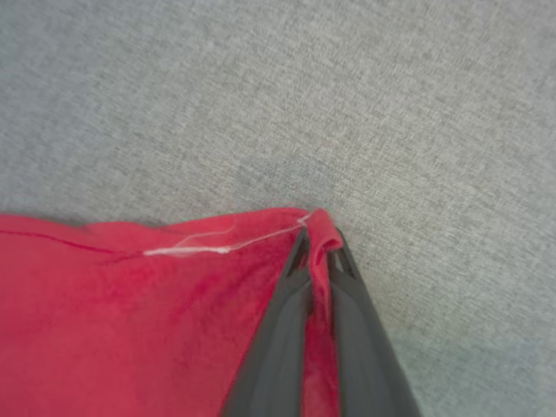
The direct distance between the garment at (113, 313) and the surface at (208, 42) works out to 100 mm.
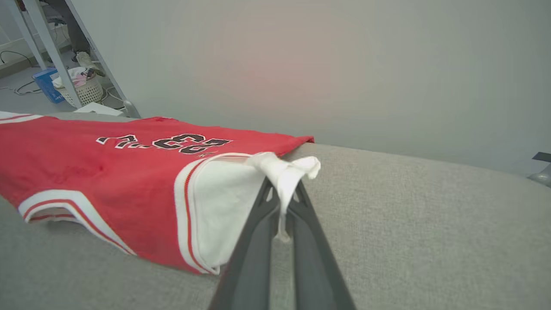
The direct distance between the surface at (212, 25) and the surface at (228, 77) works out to 117 mm.
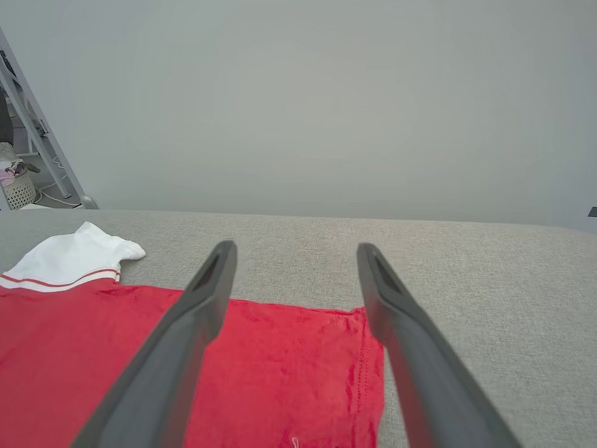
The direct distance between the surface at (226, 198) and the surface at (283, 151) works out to 187 mm.
